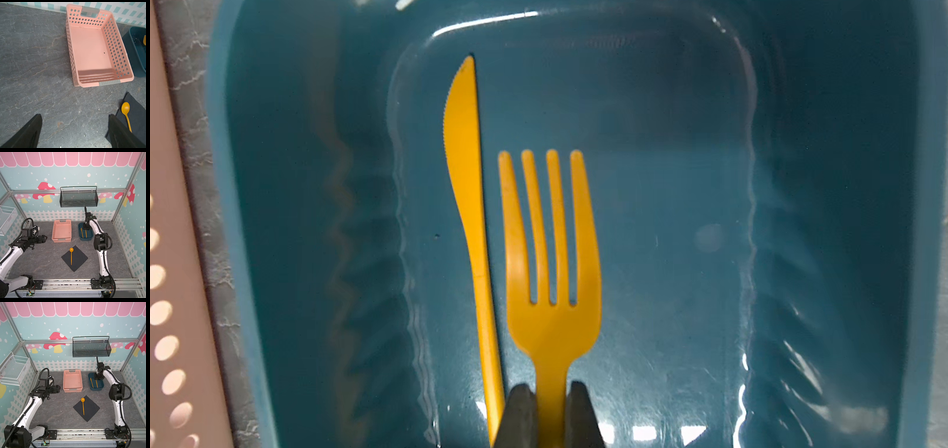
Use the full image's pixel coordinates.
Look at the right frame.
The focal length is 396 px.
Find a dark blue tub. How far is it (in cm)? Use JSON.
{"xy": [271, 155], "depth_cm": 10.9}
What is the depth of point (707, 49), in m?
0.133
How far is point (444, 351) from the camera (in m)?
0.169
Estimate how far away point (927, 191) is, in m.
0.078
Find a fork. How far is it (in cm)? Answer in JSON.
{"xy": [554, 330], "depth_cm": 9.2}
